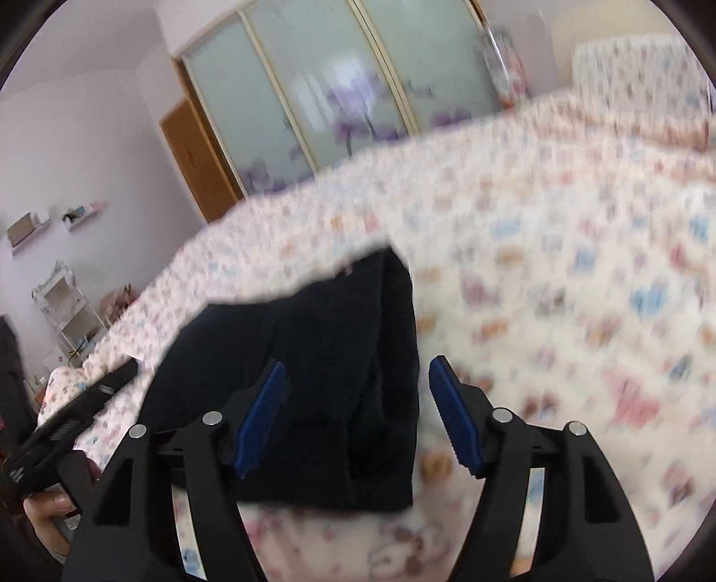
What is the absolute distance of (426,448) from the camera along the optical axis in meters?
0.141

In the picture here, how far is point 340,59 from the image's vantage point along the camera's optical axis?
151.7 cm

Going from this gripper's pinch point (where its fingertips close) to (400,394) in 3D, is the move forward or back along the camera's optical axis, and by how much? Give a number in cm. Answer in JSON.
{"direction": "forward", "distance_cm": 2.3}

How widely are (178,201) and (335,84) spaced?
2296 mm

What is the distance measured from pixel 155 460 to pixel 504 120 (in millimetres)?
1130

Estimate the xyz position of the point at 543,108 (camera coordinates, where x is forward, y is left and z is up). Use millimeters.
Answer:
(661, -677, 665)

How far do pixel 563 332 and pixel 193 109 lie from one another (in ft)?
9.232

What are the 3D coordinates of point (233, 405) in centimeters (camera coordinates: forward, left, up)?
(7.9, 4.1, -3.8)

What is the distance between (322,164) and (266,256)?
178.3 cm

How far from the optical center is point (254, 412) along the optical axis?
78 millimetres

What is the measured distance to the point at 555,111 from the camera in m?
0.617

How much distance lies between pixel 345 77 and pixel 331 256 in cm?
195.4

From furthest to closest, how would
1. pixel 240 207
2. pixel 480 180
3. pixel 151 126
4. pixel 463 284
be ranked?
pixel 151 126, pixel 240 207, pixel 480 180, pixel 463 284

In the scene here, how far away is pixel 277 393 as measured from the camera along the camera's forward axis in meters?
0.098

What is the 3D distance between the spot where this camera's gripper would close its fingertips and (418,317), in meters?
0.121

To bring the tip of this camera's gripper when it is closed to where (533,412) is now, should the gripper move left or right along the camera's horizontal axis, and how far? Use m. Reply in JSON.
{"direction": "right", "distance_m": 0.100}

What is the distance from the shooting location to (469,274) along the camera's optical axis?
256mm

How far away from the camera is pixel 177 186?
268.5 centimetres

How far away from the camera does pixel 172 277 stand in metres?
0.750

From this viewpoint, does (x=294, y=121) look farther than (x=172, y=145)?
No

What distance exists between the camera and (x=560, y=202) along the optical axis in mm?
284

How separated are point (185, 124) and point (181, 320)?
3196 mm

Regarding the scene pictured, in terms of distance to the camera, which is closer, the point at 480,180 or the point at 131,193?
the point at 480,180

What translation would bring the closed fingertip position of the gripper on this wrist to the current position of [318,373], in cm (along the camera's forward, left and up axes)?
(4.9, 2.7, -1.8)

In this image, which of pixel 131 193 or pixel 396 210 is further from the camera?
pixel 131 193

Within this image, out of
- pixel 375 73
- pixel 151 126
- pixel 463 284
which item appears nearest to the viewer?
pixel 463 284

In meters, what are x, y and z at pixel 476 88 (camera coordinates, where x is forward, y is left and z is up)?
(1.508, -0.888, 1.516)
